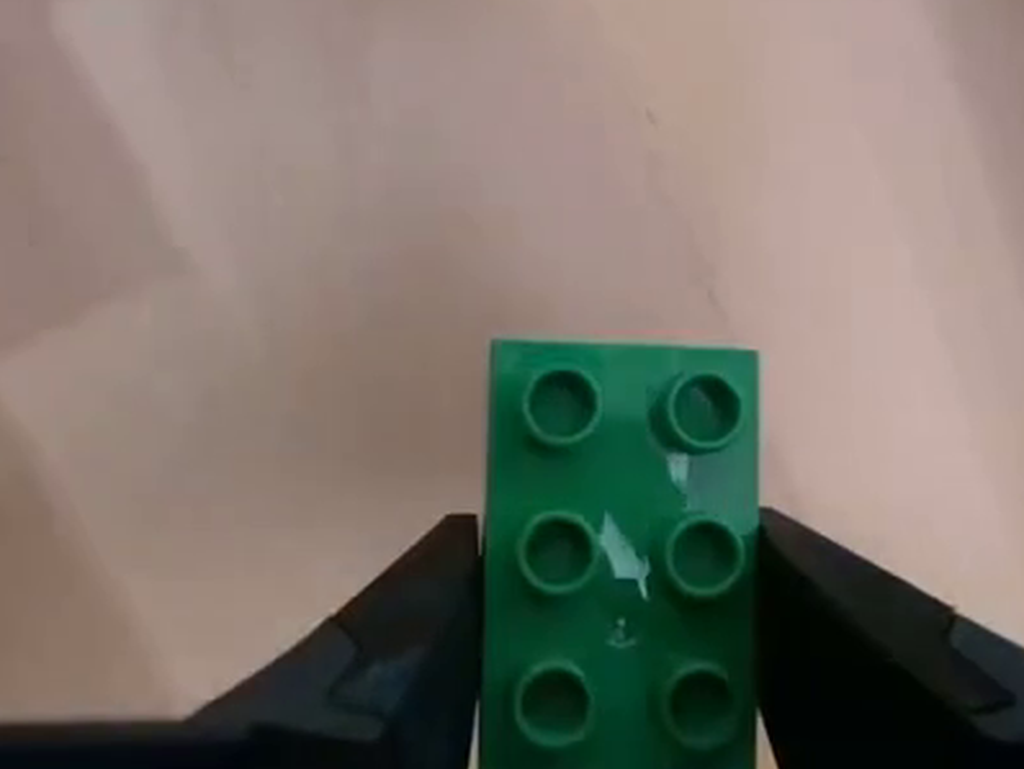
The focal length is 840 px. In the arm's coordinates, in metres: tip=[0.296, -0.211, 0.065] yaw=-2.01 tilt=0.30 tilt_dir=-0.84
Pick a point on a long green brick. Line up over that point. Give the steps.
Long green brick: at (618, 600)
Going straight down, the gripper lands at: (600, 564)
Error right in the picture ≈ -0.001 m
Error up in the picture ≈ 0.000 m
Picture right, in the arm's axes = (cos(yaw), sin(yaw)) = (cos(-2.01), sin(-2.01)) = (-0.425, -0.905)
Picture up, in the arm's axes = (-sin(yaw), cos(yaw)) = (0.905, -0.425)
Move = error right × picture right + error up × picture up = -0.001 × (-0.425, -0.905) + 0.000 × (0.905, -0.425) = (0.000, 0.001) m
Goal = tip + move = (0.296, -0.211) + (0.000, 0.001) = (0.296, -0.210) m
Distance to move = √(0.000² + 0.001²) = 0.001 m
Lined up before the move (within 0.02 m)? 0.001 < 0.02, so yes
